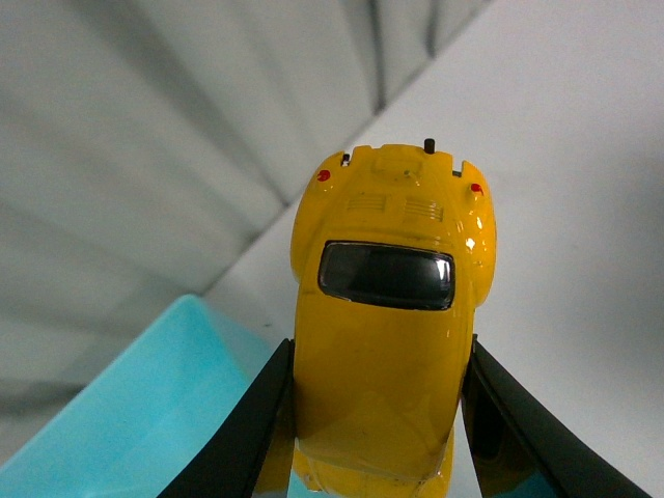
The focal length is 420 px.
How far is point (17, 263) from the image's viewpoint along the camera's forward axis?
261 millimetres

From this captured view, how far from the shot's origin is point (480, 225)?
0.09m

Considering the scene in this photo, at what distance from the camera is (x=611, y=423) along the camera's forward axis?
0.904 feet

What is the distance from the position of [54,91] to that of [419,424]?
23.7 centimetres

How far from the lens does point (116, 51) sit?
222mm

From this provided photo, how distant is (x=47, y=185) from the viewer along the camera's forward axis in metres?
0.24

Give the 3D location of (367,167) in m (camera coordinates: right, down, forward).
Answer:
(0.008, -0.019, 0.092)

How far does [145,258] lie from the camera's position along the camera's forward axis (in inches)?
13.08

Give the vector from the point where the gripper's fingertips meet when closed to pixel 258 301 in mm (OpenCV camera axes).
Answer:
(-79, 23, 299)

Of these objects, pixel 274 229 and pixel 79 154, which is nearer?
pixel 79 154

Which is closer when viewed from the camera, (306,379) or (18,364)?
(306,379)

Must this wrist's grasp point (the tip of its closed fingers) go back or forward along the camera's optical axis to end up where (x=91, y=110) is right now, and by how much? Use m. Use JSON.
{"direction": "forward", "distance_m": 0.128}

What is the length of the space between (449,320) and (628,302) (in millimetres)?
297

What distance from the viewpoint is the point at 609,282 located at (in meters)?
0.31

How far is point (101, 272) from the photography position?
0.31 metres

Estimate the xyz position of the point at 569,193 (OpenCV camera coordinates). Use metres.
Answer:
(0.201, -0.052, 0.348)

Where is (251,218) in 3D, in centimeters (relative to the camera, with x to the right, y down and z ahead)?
(-7.6, -3.5, 39.6)

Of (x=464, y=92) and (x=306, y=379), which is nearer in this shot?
(x=306, y=379)

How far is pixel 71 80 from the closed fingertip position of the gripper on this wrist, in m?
0.21

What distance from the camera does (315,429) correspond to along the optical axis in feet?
0.28

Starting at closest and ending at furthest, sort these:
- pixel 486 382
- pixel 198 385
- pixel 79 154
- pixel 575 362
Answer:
pixel 486 382 < pixel 79 154 < pixel 575 362 < pixel 198 385

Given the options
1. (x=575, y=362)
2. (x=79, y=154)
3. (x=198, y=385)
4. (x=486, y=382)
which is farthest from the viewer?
(x=198, y=385)

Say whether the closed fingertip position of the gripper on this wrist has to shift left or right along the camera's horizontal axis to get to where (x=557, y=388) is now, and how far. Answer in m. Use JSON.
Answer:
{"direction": "right", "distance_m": 0.154}

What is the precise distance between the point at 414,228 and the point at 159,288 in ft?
1.10

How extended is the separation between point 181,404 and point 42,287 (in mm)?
160

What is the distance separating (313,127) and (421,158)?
0.29 m

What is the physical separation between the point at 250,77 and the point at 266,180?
0.11 meters
